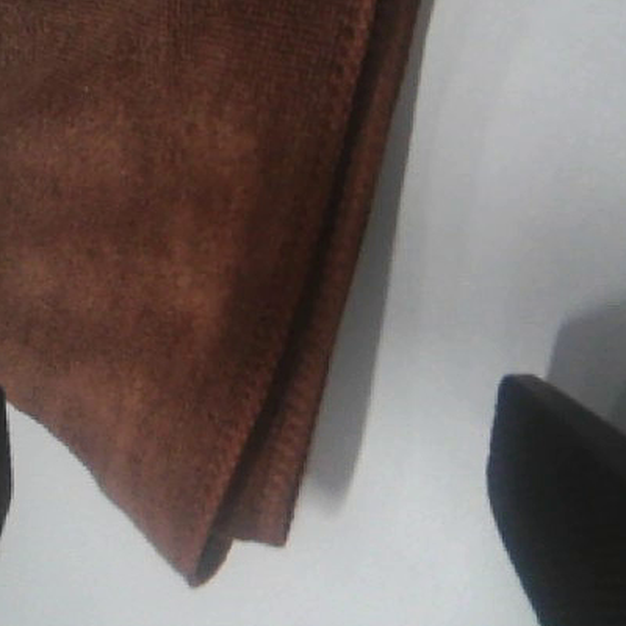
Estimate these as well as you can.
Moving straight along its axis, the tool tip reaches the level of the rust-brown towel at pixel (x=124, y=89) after 2.2 inches.
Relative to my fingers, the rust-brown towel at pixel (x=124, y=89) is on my left.
